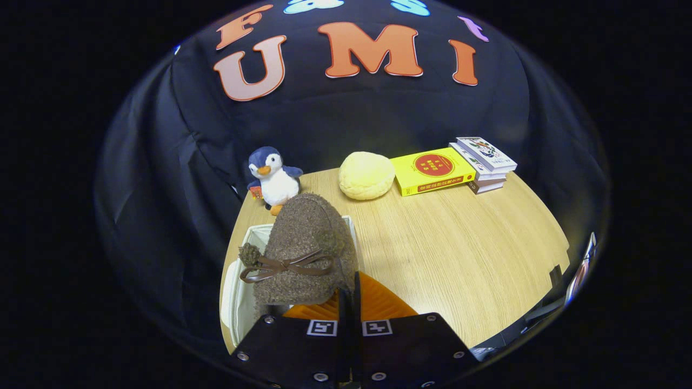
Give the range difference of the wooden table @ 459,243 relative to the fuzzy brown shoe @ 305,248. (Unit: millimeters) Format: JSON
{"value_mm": 250}
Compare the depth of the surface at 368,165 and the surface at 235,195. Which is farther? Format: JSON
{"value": "surface at 235,195"}
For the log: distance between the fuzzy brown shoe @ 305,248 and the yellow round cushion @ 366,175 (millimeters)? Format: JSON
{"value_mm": 358}
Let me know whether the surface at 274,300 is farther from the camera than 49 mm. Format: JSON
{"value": true}
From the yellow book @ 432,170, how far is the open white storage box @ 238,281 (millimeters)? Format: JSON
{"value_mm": 588}
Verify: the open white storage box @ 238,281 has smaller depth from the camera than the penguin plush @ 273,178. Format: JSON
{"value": true}
